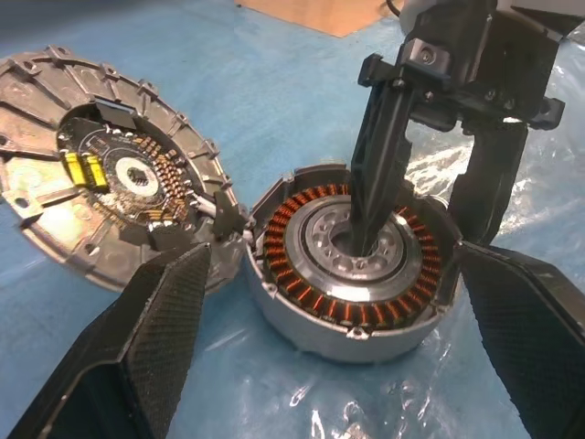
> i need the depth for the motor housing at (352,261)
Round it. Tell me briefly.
Depth: 15 cm.
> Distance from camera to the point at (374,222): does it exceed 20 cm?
No
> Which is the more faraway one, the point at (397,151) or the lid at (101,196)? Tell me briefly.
Looks like the point at (397,151).
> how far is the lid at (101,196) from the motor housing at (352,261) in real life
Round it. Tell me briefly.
9 cm or so.
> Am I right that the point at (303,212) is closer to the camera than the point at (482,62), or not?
No
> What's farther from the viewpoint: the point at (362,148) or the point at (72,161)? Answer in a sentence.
The point at (362,148) is further away.
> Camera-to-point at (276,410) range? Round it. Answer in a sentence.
It's about 13 cm away.
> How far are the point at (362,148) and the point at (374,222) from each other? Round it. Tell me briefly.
roughly 3 cm
